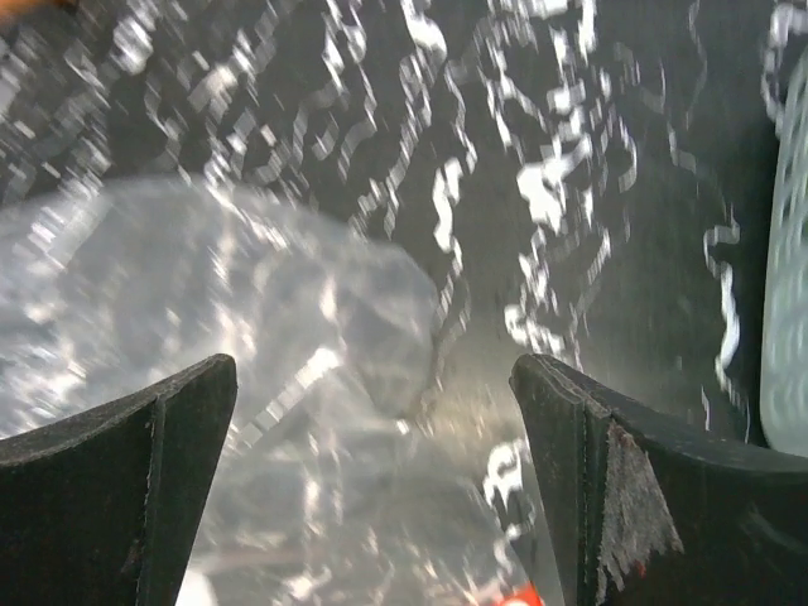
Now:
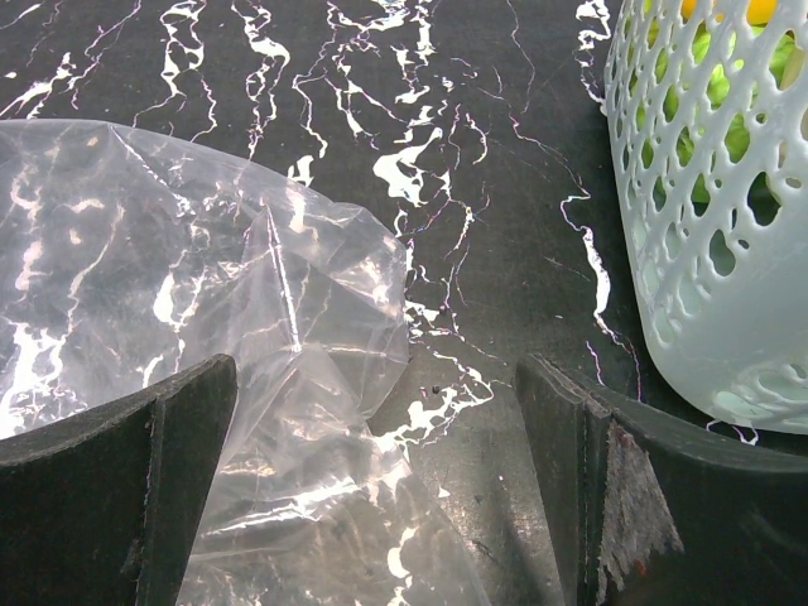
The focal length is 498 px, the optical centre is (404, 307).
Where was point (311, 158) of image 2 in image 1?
[460, 171]
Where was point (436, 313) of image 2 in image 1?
[561, 341]
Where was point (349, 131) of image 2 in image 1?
[498, 142]
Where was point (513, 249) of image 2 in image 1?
[645, 284]
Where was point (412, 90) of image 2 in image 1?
[566, 94]
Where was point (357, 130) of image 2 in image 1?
[507, 140]
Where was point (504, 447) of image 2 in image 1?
hidden
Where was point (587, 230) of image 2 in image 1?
[727, 269]
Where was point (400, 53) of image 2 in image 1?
[560, 48]
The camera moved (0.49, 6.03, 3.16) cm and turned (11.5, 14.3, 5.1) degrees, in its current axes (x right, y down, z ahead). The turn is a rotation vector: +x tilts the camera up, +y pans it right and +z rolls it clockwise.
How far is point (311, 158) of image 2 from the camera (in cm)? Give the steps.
Match in image 1: (460, 171)
Lens distortion: small
Corrected for the turn = (460, 171) rotated by (-11.5, -14.3, -5.1) degrees = (327, 275)
Disparity in y = 275 - 158 = 117 px
Pixels from centre = 275 - 307 = -32 px
Depth = (focal length * move down - pixels from centre * move ahead) / disparity = (498 * 6.03 - (-32) * 3.16) / 117 = (3002.94 - (-101.12)) / 117 = 3104.06 / 117 = 26.5 cm
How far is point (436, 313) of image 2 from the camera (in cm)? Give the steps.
Match in image 1: (561, 341)
Lens distortion: small
Corrected for the turn = (561, 341) rotated by (-11.5, -14.3, -5.1) degrees = (441, 432)
Disparity in y = 432 - 313 = 119 px
Pixels from centre = 432 - 307 = 125 px
Depth = (focal length * move down - pixels from centre * move ahead) / disparity = (498 * 6.03 - 125 * 3.16) / 119 = (3002.94 - 395) / 119 = 2607.94 / 119 = 21.9 cm
